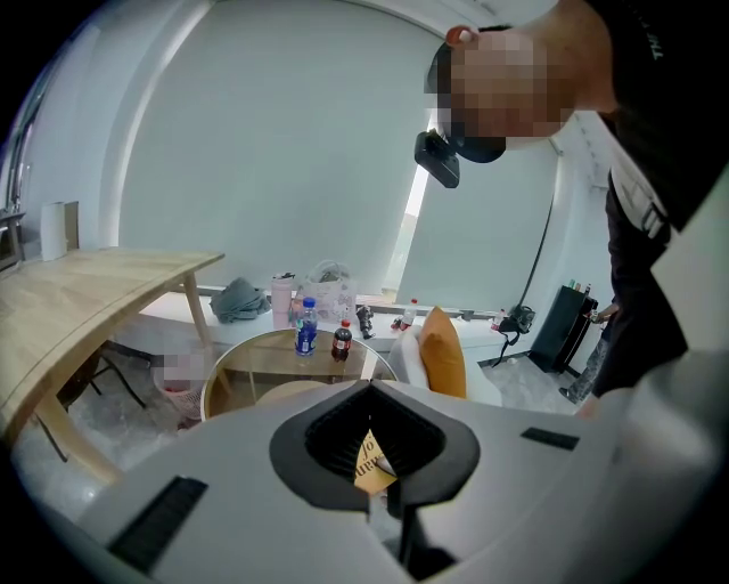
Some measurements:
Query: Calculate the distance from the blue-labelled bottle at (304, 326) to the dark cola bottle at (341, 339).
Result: 0.122 metres
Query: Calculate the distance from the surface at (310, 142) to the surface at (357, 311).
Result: 0.955 metres
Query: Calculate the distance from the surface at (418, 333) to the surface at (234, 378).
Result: 0.684 metres
